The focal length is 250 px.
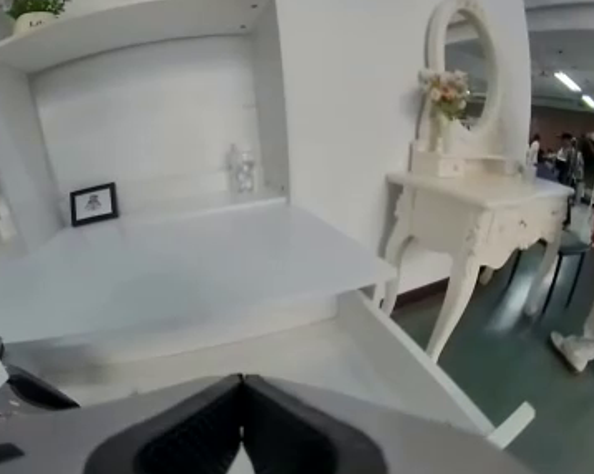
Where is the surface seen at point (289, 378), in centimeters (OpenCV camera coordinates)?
(-0.5, 19.7, 31.8)

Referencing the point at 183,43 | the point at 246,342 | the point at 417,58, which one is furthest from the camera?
the point at 417,58

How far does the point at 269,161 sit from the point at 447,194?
23.52 inches

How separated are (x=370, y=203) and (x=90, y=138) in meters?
1.055

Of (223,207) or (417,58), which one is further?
(417,58)

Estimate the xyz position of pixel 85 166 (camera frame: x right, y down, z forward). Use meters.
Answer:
(-0.627, -0.229, 0.577)

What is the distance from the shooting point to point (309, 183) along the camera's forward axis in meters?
0.914

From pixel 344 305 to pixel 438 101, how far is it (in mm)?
897

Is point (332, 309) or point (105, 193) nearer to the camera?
point (332, 309)

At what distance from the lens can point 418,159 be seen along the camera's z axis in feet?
3.365

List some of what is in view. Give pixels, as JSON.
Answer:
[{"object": "small white table", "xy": [480, 212]}]

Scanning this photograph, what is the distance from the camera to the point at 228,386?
0.088 meters

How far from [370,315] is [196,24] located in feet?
2.544

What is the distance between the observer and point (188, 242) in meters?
0.441

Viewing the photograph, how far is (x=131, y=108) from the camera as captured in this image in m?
0.587

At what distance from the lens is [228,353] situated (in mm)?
353

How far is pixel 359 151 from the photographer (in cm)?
95.3

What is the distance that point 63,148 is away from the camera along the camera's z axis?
0.530m
